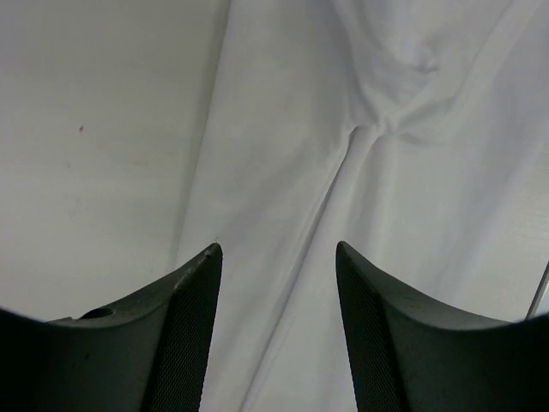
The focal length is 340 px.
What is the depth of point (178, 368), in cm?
8.9
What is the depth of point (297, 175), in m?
0.234
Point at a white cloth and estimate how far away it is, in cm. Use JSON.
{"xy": [378, 124], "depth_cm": 22.1}
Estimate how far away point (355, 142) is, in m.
0.225
